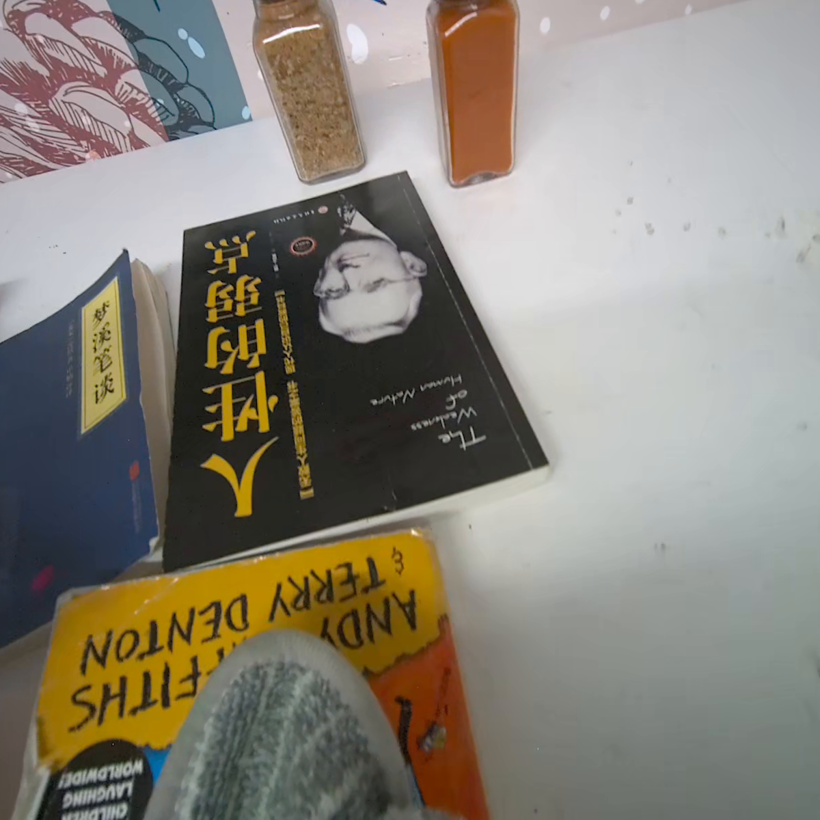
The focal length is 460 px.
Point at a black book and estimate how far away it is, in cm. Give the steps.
Location: (350, 419)
Edge pixels: (174, 408), (481, 327)
Size in pixels = √((481 − 174)² + (408 − 327)²) = 318 px
Physical size ≈ 14.8 cm
Distance = focal length × physical size ÷ size in pixels = 460 × 14.8 ÷ 318 = 21.4 cm
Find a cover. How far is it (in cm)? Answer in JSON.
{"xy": [40, 522], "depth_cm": 20.5}
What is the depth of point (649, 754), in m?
0.144
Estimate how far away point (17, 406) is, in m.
0.244
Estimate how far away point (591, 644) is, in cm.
15.2
